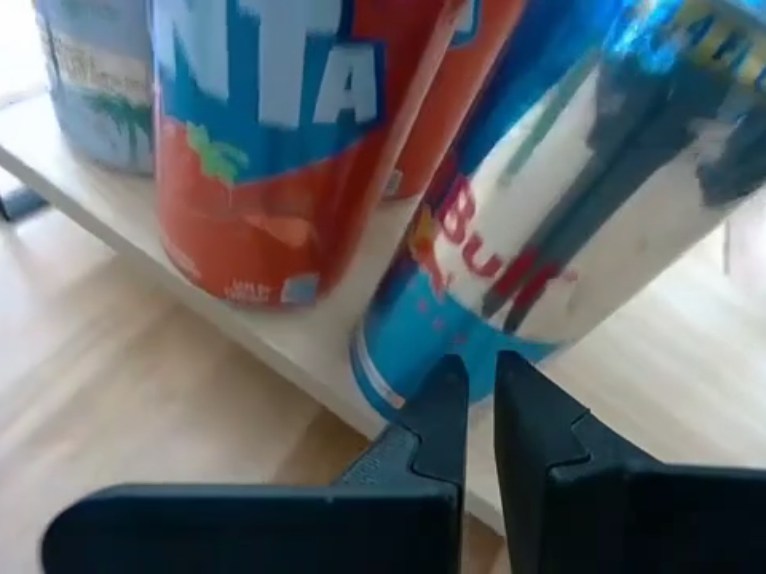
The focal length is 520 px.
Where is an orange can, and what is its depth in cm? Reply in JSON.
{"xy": [473, 61], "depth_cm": 16.5}
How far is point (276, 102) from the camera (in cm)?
10.4
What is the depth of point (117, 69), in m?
0.145
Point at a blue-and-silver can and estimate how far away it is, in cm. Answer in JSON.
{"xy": [658, 101], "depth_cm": 7.4}
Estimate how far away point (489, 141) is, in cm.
9.6
